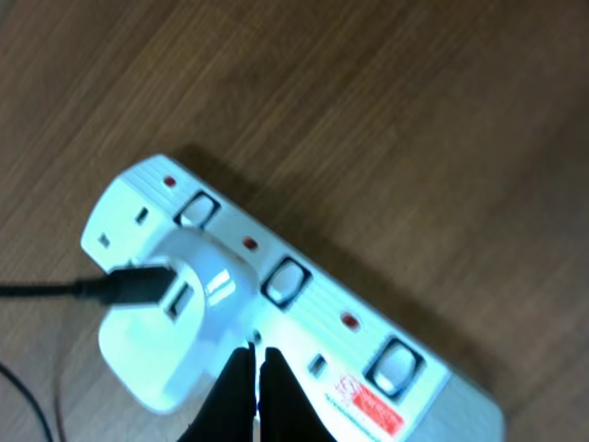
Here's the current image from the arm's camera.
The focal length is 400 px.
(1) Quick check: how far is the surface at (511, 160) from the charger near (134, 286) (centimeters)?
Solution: ~15.8 cm
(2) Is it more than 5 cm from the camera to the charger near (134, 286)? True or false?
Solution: true
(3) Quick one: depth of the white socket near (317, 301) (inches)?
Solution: ~6.6 in
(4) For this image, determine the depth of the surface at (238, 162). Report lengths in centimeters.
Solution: ~20.8 cm
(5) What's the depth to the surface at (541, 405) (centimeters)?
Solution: ~16.1 cm
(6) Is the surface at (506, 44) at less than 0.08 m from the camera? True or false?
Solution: false
